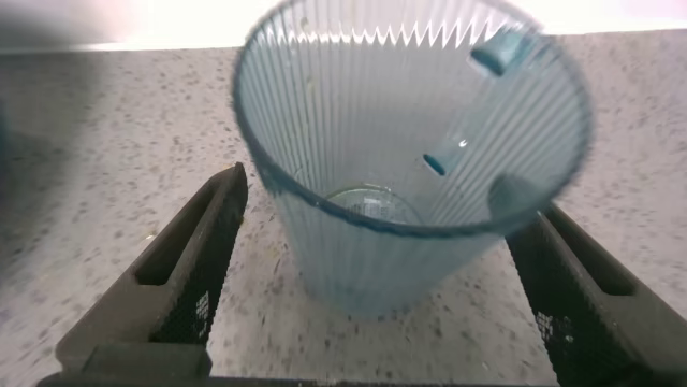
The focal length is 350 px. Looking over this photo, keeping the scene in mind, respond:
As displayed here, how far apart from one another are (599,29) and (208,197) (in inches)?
12.61

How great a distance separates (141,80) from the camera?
0.741 feet

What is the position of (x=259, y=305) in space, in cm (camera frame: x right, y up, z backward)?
(-3.7, -4.9, -15.9)

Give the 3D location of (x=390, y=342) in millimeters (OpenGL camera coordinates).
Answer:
(22, -64, -153)

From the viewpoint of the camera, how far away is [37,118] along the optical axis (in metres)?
0.21

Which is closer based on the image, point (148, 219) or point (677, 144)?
point (148, 219)

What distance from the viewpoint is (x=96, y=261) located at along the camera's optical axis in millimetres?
165

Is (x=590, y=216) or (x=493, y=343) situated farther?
(x=590, y=216)

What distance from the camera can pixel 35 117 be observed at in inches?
8.14

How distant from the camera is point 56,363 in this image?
143 millimetres

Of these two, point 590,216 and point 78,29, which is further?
point 78,29

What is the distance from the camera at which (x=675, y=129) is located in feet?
0.73

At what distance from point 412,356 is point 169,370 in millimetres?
116

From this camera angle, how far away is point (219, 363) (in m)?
0.15

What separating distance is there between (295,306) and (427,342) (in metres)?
0.06

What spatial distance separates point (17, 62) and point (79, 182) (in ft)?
0.38

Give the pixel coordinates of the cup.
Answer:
(408, 161)

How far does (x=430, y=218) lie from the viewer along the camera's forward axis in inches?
6.64
